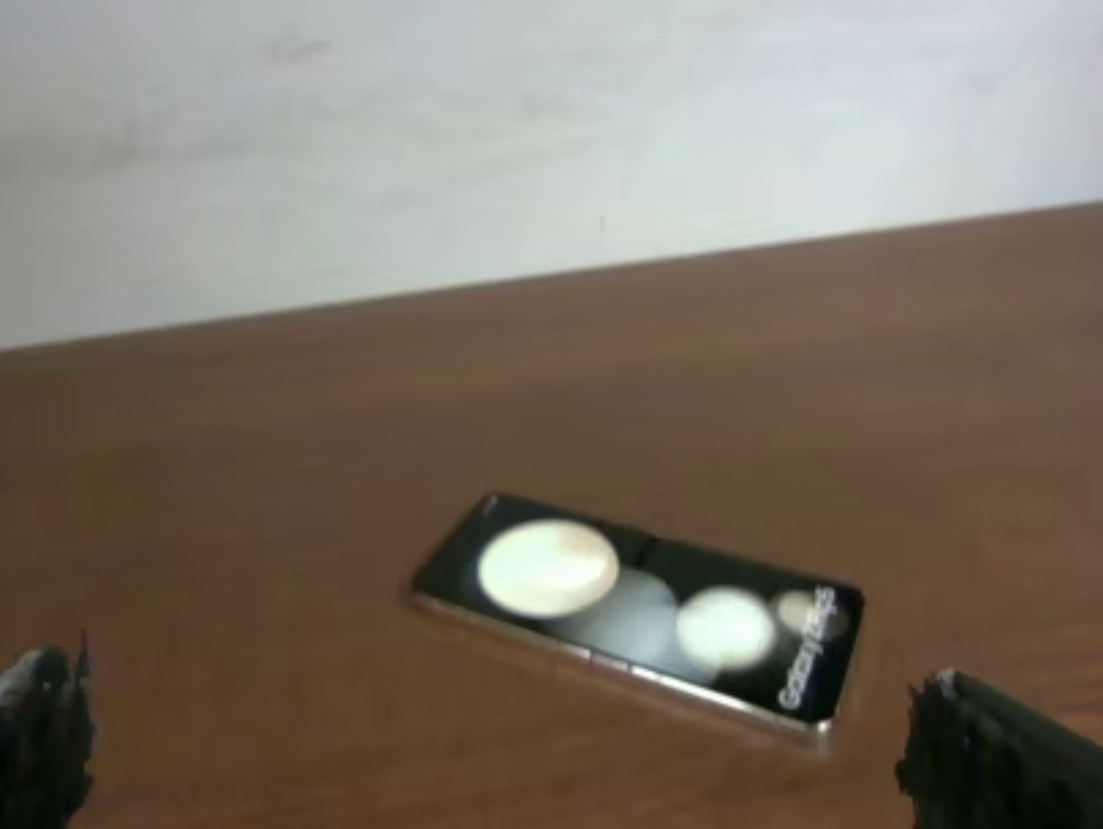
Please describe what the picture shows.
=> A black phone with pale circles on its face lies on a brown wood-like surface in front of a whitish background, with dark gripper fingers visible at the lower corners.
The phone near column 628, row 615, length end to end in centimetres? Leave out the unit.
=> 16.9
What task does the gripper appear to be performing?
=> Possibly approaching an object to grasp it
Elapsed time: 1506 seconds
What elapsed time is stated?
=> 1506 seconds
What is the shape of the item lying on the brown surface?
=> It is a flat, elongated rectangle.
